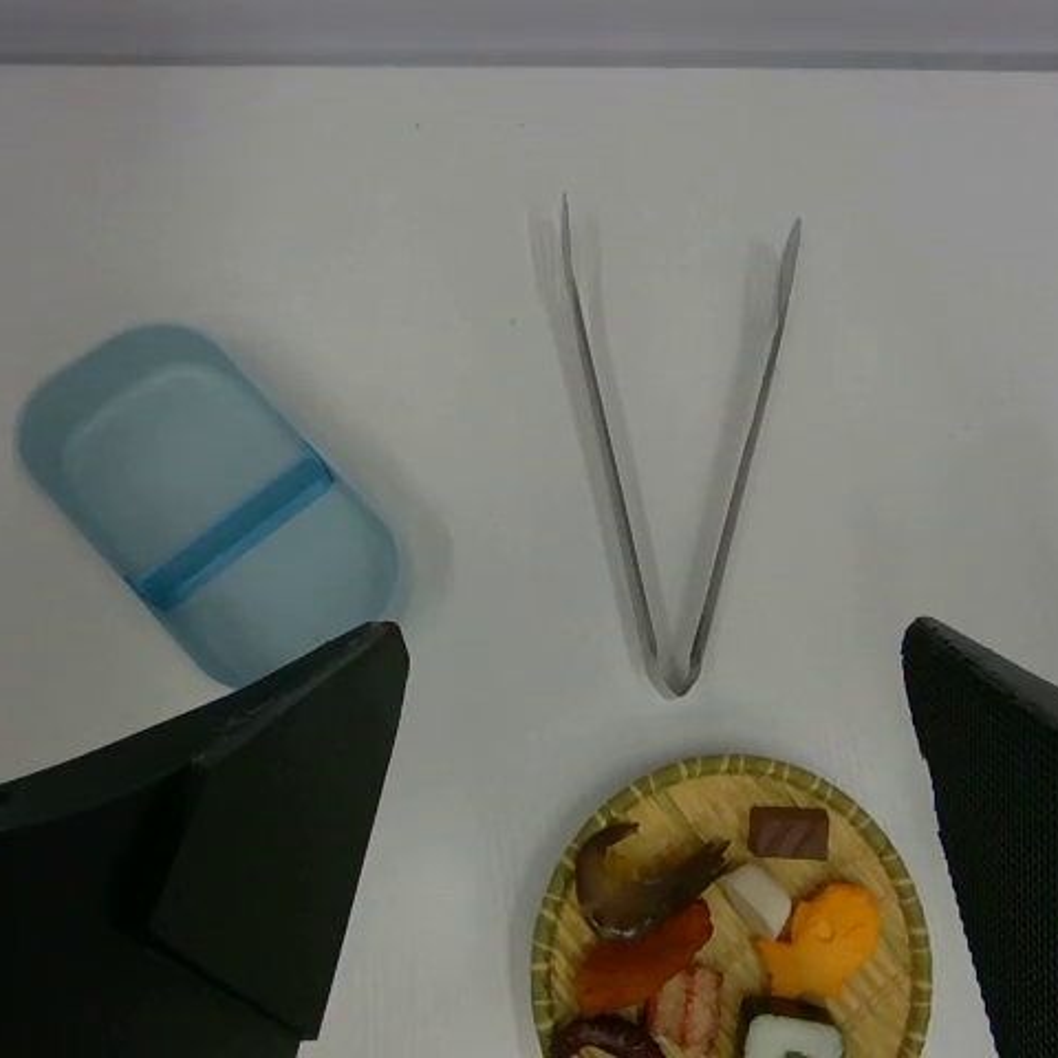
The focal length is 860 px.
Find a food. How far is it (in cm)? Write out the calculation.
Location: (834, 924)
Opposite edges: (771, 988), (876, 904)
Apparent span = √((876 − 771)² + (988 − 904)²) = 134 px
Actual span ≈ 5.9 cm
Distance = focal length × actual span / apparent span = 860 × 5.9 / 134 = 37.9 cm
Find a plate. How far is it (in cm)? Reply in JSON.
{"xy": [697, 799], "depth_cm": 39.7}
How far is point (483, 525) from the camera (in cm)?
43.9
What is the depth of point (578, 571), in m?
0.438
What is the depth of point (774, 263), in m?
0.513
